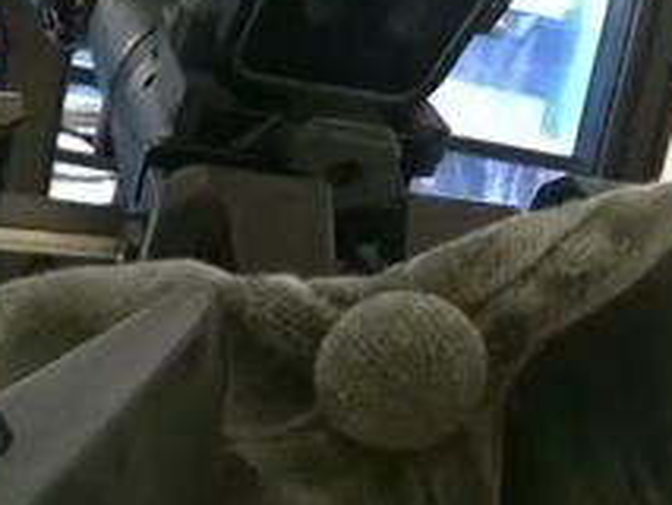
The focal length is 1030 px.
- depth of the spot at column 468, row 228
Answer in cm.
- about 21.5 cm
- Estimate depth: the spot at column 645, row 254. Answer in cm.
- about 11.1 cm
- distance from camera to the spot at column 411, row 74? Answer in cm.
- about 20.9 cm
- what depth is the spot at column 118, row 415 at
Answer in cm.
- about 7.8 cm
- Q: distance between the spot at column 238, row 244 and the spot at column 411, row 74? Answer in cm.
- about 5.9 cm
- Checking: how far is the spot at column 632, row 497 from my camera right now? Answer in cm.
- about 11.9 cm
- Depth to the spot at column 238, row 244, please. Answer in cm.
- about 17.5 cm
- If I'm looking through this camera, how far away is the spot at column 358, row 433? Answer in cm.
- about 11.3 cm
